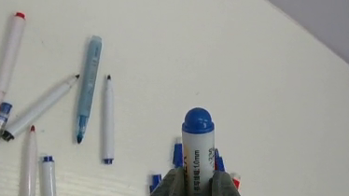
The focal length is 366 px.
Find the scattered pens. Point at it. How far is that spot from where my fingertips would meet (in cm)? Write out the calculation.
Where the fingertips would meet: at (200, 177), depth ≈ 14.9 cm
Scattered pens: at (89, 86), depth ≈ 33.9 cm
Ahead = object depth − fingertip depth = 33.9 − 14.9 = 19.0 cm
Right of the fingertips ≈ -11.1 cm
Down from the fingertips ≈ -6.4 cm
Straight-line distance = √(ahead² + right² + down²) = √(19.0² + (-11.1)² + (-6.4)²) = 22.9 cm
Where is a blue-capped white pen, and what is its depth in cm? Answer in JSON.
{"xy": [199, 152], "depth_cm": 13.0}
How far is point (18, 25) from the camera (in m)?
0.305
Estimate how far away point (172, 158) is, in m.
0.406
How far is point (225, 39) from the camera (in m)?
0.491
